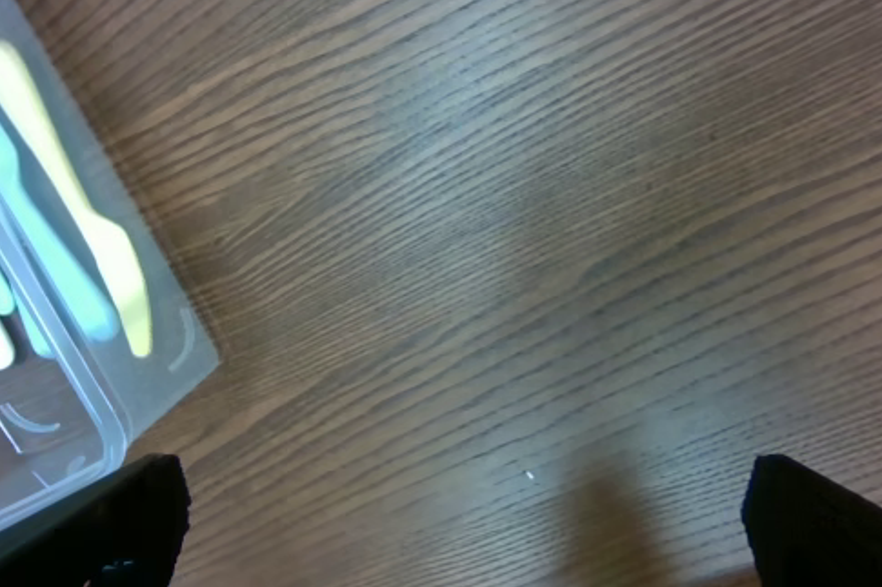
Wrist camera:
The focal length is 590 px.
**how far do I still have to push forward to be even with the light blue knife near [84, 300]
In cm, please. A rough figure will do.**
Measured along the approach axis, the fingertips are short of the light blue knife near [84, 300] by 21 cm.

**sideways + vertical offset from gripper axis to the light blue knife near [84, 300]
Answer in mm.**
The alignment correction needed for the light blue knife near [84, 300] in the gripper's frame is 204 mm to the left and 76 mm down.

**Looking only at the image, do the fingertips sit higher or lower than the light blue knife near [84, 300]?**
The fingertips are lower in the image.

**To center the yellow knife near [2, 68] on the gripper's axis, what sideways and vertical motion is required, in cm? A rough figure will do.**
Aligning the claw with the yellow knife near [2, 68] in the end effector's frame takes 23 cm to the left and 4 cm up.

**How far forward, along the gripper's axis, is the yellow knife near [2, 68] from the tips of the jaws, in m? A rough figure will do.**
Only counting the approach direction, the yellow knife near [2, 68] is forward of the fingertip plane by 0.24 m.

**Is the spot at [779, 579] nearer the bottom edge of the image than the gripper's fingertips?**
Yes.

